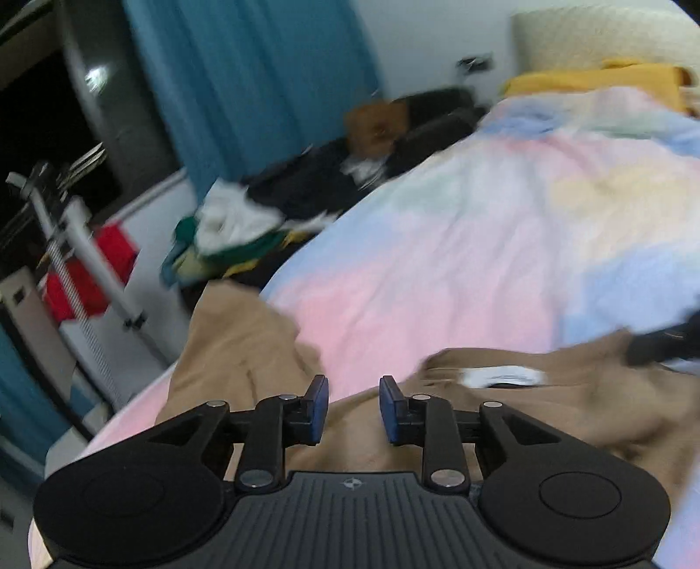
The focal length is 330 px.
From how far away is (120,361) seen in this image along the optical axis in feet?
3.985

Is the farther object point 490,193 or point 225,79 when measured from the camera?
point 225,79

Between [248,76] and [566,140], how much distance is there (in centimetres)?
136.7

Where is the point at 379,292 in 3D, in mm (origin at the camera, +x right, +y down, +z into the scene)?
(23, -10, 309)

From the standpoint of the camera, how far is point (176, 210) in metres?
1.299

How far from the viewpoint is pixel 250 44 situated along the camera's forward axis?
112.7 centimetres

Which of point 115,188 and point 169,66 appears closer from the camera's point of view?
point 169,66

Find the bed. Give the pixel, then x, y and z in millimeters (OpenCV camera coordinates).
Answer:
(460, 262), at (101, -39, 302)

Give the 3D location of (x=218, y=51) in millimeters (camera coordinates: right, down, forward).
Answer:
(-616, -1131, 1045)

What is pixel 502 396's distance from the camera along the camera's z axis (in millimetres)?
145

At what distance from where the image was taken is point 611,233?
0.841 ft

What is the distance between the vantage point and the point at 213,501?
0.165 ft

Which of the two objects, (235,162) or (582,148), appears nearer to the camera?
(582,148)

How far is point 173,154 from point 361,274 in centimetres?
143.6

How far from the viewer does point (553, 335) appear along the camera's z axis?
200mm

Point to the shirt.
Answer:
[557,405]

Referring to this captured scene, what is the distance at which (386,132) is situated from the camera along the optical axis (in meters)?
1.429

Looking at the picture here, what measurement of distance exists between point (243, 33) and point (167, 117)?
1.846 ft

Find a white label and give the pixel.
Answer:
(502, 376)

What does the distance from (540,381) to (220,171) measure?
1.463 meters
